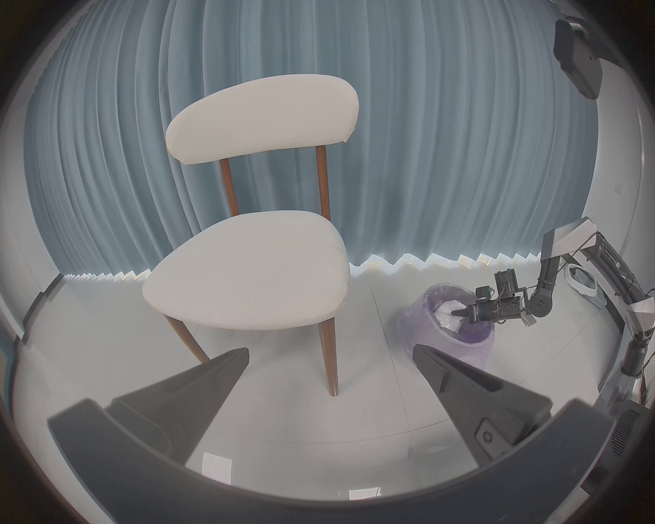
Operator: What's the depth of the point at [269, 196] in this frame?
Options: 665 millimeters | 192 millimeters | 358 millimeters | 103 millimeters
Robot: 665 millimeters
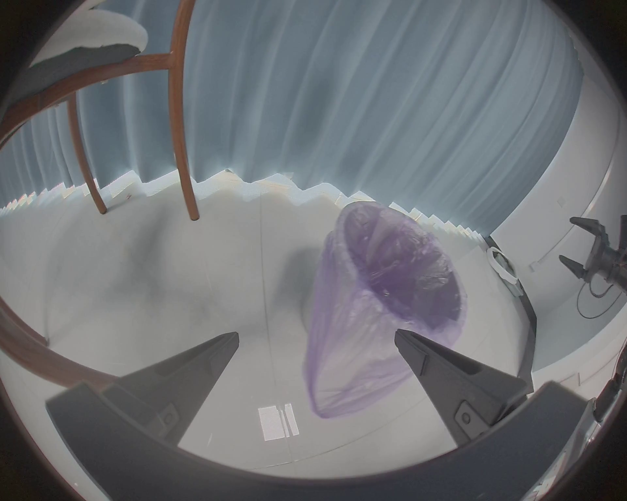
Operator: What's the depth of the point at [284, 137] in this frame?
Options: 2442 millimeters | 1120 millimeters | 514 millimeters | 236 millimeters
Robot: 514 millimeters
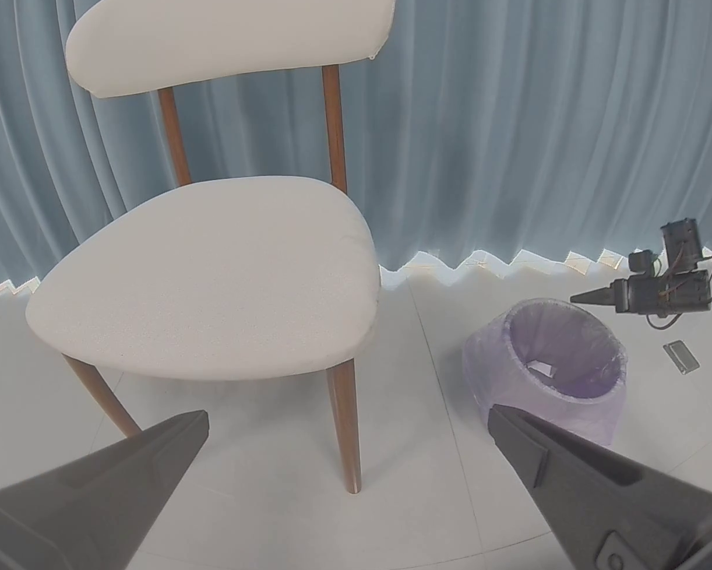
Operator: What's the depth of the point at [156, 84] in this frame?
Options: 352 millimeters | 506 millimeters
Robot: 352 millimeters
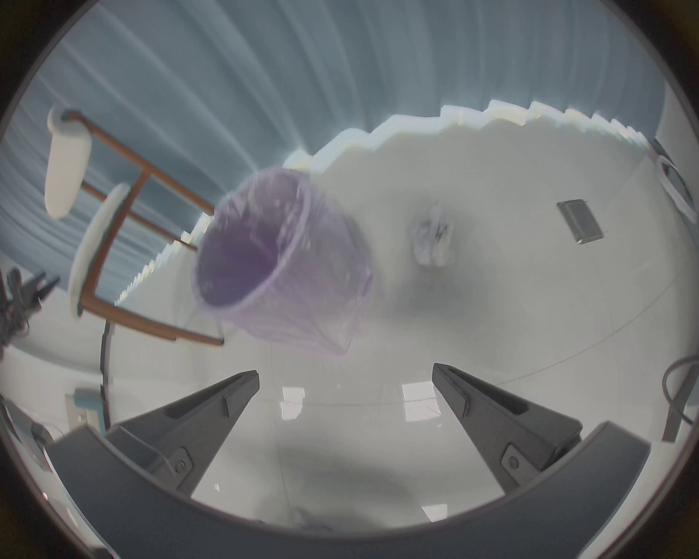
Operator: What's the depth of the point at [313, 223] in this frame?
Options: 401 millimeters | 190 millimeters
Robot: 190 millimeters
